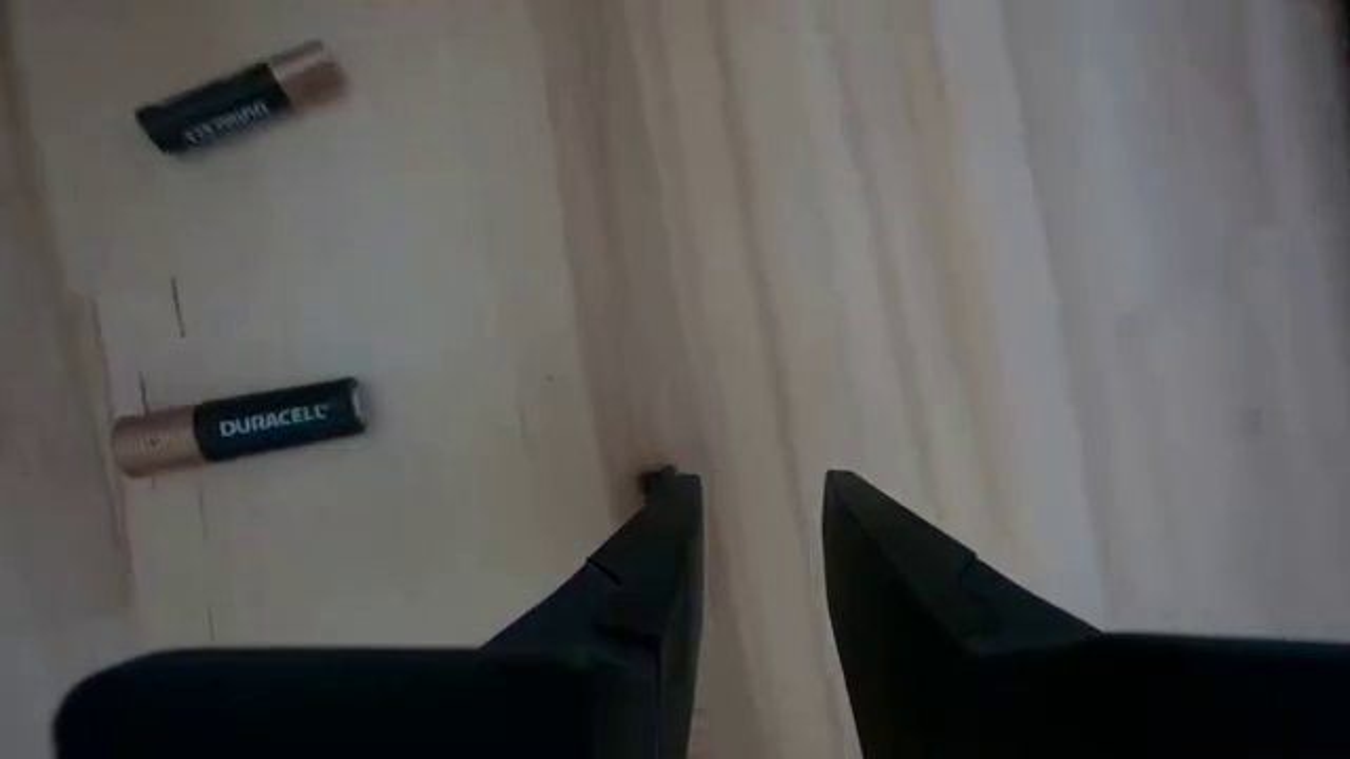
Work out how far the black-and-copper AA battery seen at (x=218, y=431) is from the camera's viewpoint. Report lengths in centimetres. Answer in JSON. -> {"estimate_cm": 14.6}
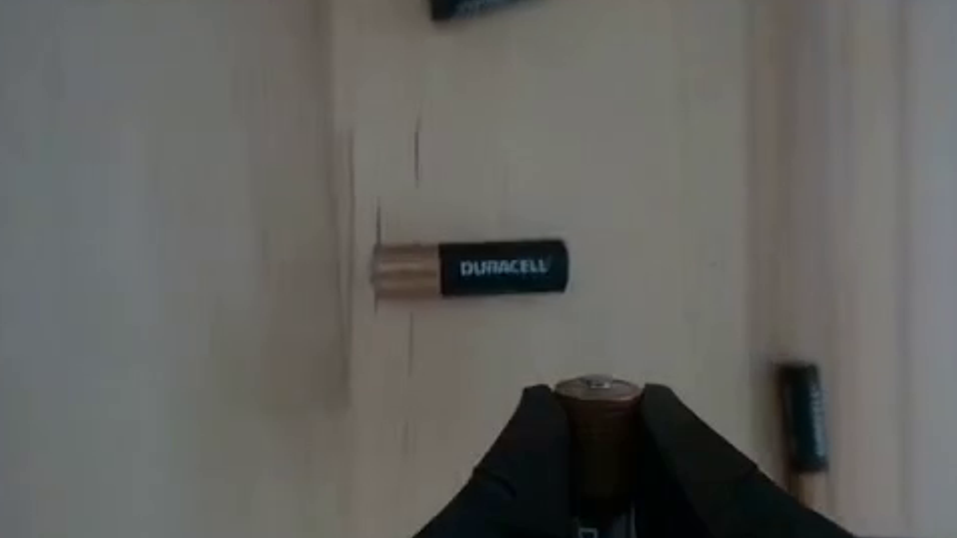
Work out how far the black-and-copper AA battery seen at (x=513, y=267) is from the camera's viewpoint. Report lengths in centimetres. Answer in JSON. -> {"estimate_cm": 15.8}
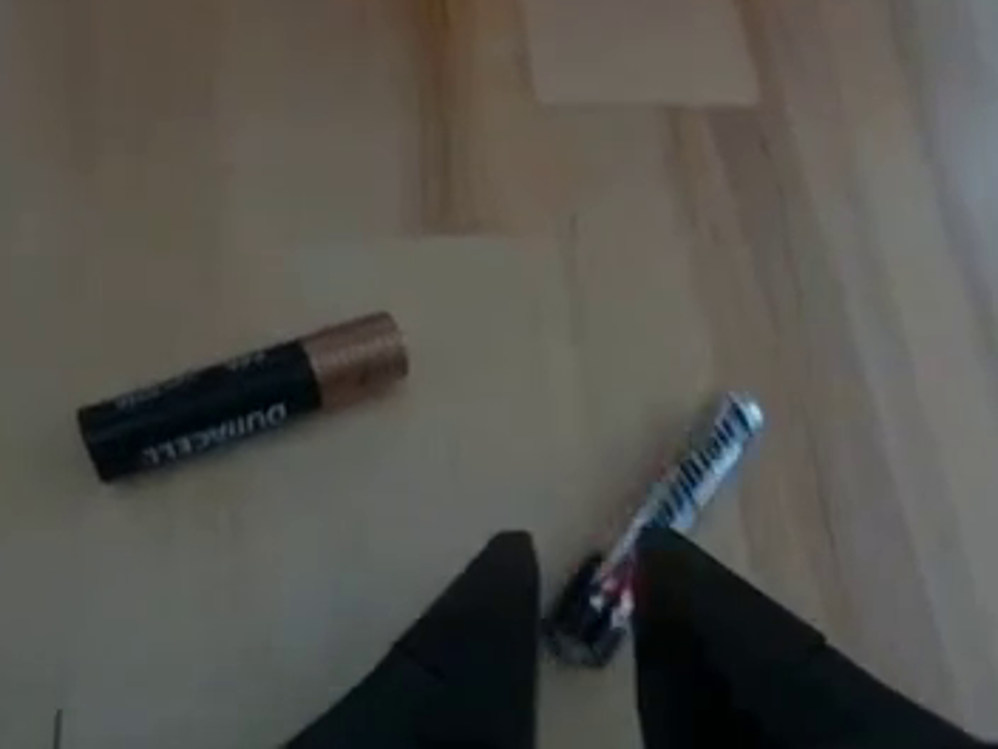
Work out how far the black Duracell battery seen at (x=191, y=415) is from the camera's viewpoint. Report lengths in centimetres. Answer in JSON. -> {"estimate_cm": 11.8}
